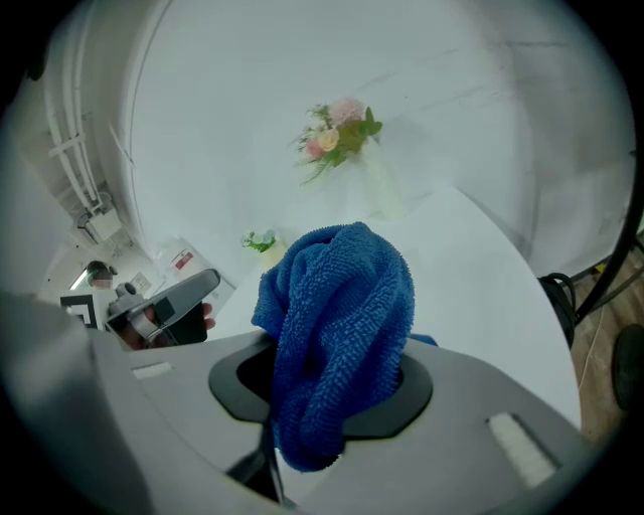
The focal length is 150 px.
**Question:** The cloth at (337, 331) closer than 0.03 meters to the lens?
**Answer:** No

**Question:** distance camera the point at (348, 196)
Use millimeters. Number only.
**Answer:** 433

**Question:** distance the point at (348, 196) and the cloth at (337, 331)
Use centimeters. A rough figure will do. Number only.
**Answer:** 43

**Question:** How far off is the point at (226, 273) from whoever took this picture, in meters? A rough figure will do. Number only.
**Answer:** 1.13

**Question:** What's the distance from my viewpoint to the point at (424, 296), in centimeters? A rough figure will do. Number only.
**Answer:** 19

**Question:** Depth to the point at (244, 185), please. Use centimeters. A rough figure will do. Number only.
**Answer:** 52

